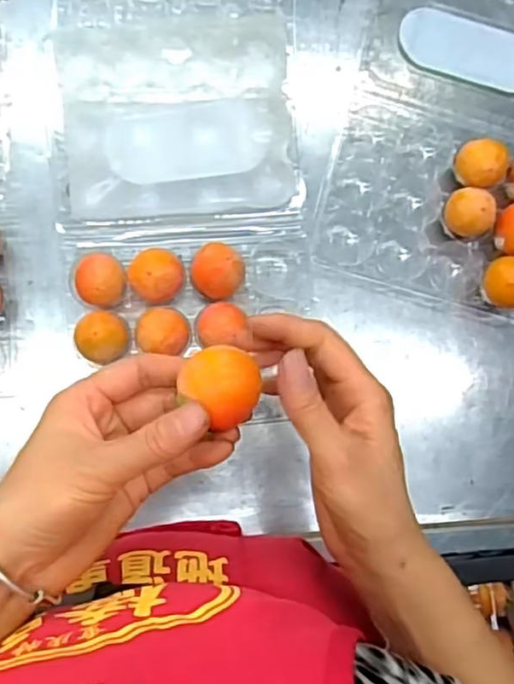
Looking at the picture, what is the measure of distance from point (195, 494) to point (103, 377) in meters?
0.210

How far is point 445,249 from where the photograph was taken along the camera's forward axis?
0.575m

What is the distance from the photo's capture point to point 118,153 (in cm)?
53.3

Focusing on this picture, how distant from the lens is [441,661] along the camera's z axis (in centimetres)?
33.7

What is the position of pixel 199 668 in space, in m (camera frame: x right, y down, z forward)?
(-0.023, 0.132, 0.257)

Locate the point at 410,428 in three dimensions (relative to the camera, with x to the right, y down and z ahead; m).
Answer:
(0.130, 0.074, 0.551)

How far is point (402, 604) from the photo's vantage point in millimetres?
343

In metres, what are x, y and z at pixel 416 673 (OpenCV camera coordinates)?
(0.074, 0.155, 0.296)

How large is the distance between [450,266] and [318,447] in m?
0.300

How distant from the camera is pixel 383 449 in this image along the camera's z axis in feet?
1.157

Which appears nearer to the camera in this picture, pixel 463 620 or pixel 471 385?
pixel 463 620

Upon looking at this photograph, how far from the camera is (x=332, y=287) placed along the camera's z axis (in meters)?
0.560

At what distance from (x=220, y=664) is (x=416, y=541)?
5.42 inches

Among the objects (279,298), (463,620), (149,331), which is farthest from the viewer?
(279,298)

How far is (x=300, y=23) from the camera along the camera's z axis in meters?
0.597

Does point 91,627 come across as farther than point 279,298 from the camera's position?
No

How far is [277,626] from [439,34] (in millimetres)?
543

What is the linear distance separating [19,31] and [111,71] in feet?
0.314

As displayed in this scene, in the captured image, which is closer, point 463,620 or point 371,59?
point 463,620

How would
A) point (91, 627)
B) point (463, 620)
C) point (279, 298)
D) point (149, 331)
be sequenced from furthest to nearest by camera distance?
point (279, 298)
point (149, 331)
point (463, 620)
point (91, 627)

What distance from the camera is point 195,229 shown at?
0.537 m

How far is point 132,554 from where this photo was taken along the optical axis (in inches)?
15.95

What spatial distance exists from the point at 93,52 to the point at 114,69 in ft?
0.067
